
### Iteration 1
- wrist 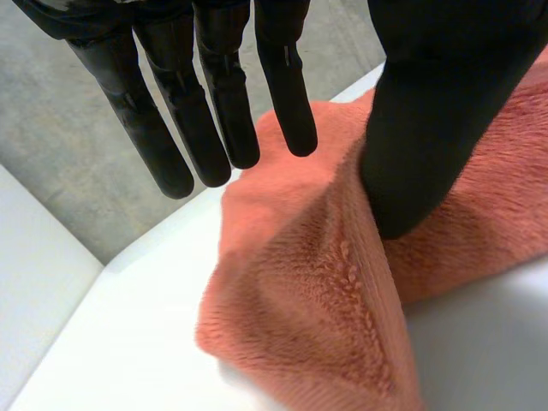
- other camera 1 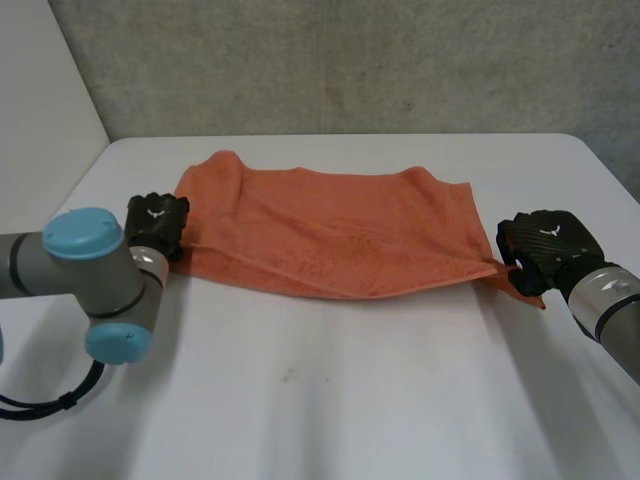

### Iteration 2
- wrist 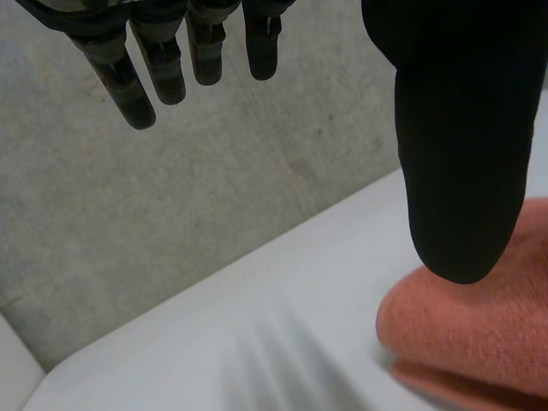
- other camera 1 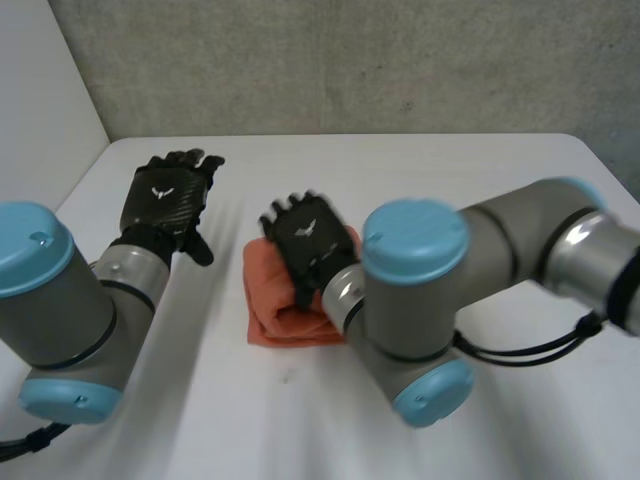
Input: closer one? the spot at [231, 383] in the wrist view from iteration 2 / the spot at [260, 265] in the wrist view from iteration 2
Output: the spot at [231, 383] in the wrist view from iteration 2
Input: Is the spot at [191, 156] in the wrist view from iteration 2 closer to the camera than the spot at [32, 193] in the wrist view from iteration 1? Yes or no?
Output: no
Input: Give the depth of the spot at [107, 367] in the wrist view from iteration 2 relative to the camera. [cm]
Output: approximately 48.7 cm
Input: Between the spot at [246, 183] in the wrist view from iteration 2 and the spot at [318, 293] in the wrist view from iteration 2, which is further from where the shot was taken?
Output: the spot at [246, 183] in the wrist view from iteration 2
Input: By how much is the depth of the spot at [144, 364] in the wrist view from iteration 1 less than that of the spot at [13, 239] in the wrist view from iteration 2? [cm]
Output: 32.2 cm
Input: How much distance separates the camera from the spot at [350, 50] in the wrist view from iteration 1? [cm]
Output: approximately 55.8 cm
